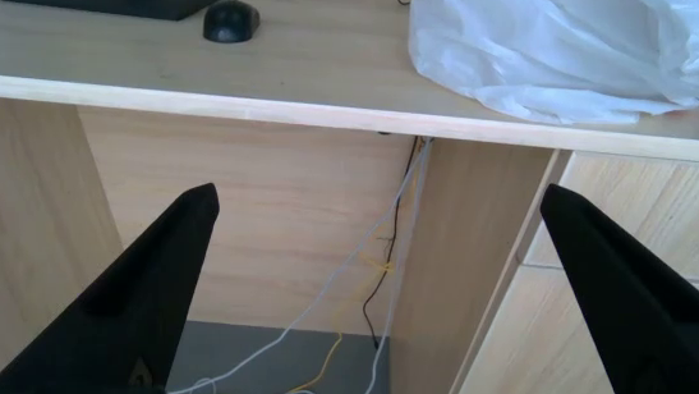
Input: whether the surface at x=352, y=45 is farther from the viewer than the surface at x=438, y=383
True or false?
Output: False.
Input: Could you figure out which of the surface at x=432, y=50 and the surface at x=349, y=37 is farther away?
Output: The surface at x=349, y=37, I'd say.
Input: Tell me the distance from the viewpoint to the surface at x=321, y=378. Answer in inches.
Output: 42.4 inches from the camera.
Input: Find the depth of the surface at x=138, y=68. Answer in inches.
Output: Maybe 14.2 inches.
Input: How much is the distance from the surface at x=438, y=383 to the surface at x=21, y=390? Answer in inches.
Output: Roughly 25.6 inches.
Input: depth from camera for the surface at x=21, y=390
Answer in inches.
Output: The camera is 2.4 inches from the surface at x=21, y=390.
